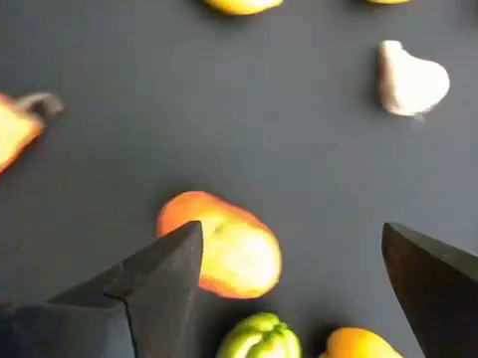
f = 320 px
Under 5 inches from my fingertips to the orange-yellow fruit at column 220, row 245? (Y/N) Y
